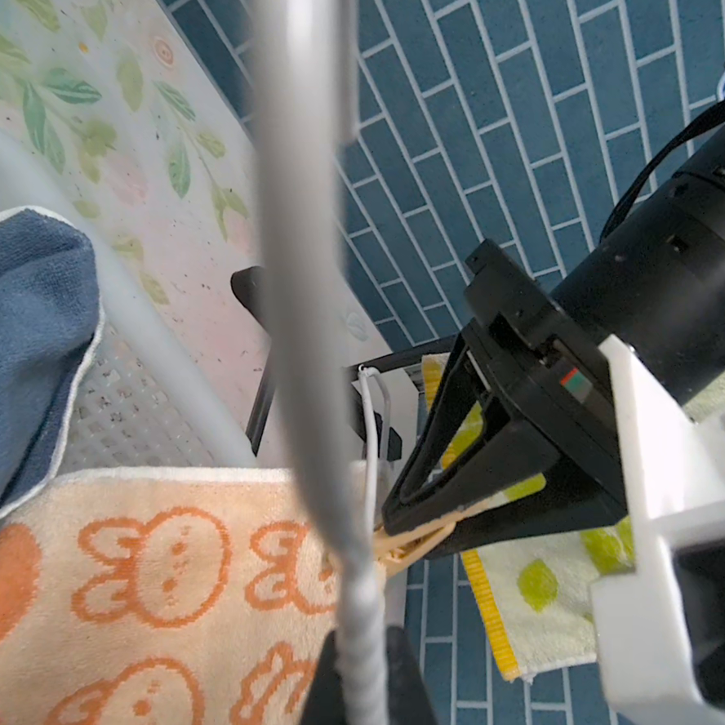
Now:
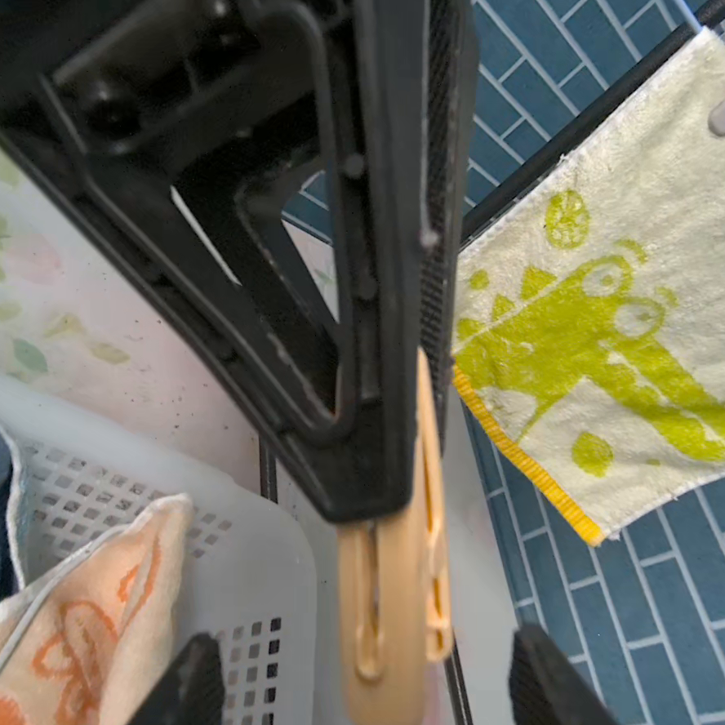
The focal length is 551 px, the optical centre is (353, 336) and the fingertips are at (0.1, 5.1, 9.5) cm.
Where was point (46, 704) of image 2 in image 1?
[66, 576]
